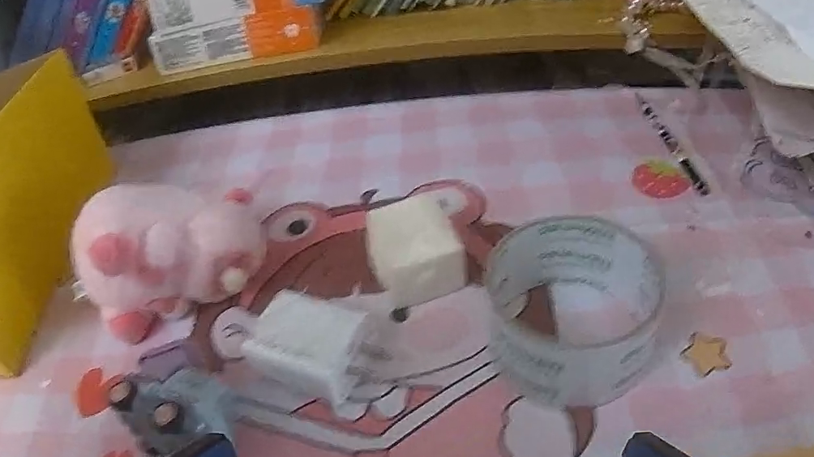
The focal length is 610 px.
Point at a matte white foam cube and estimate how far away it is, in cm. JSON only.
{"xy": [416, 250], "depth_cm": 30.3}
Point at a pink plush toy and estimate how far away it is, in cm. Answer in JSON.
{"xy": [151, 247], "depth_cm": 28.2}
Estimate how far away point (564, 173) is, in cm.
38.2
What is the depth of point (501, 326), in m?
0.258
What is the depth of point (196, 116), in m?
0.515
